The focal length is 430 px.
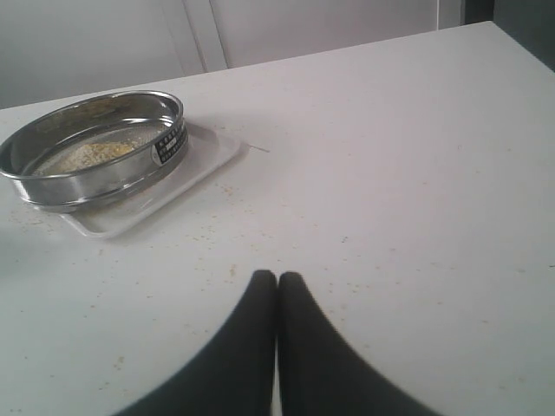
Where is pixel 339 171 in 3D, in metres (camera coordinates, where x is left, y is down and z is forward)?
(-0.063, -0.021, 0.430)

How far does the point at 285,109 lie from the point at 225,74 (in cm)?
18.2

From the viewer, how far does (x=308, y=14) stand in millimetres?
945

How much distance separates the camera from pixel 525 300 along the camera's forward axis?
28.2 cm

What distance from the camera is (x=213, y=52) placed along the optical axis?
99.2cm

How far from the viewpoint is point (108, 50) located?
38.74 inches

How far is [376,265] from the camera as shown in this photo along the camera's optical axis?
0.327 meters

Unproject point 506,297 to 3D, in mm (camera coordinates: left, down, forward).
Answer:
(-152, 70, 287)

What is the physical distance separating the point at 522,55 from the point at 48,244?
1.962ft

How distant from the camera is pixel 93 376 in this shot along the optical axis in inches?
11.74

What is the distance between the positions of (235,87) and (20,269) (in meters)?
0.374

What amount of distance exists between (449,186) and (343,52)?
1.182 ft

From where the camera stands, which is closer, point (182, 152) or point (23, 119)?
point (182, 152)

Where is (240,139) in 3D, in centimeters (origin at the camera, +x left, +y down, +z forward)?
(4.4, -6.3, 51.7)

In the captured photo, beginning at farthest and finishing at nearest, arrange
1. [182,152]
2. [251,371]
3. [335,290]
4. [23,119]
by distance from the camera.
[23,119] → [182,152] → [335,290] → [251,371]

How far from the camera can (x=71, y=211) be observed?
17.14 inches

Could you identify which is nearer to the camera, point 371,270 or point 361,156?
point 371,270

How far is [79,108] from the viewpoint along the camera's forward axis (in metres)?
0.549

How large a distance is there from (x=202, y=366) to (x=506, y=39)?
663 mm

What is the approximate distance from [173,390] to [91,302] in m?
0.325

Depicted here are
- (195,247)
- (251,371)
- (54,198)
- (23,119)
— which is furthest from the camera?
(23,119)

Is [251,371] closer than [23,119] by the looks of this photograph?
Yes

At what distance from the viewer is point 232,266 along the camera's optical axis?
1.162ft
